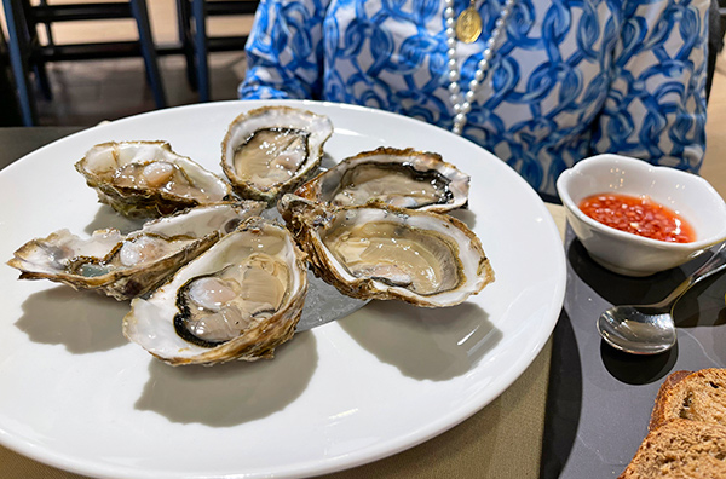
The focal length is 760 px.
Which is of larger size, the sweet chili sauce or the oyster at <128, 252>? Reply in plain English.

The oyster.

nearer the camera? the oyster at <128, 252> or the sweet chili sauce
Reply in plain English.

The oyster sits closer.

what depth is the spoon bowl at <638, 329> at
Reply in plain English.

About 0.312 metres from the camera.

